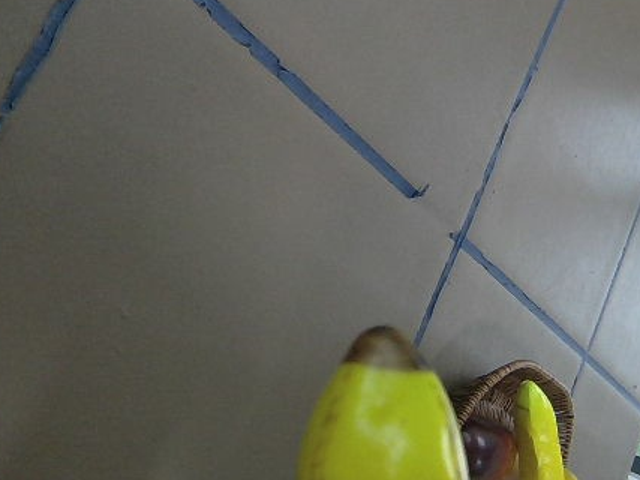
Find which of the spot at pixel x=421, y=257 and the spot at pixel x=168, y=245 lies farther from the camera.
spot at pixel x=421, y=257
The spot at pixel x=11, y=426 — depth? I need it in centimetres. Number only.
33.6
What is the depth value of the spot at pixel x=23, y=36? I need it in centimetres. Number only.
29.6
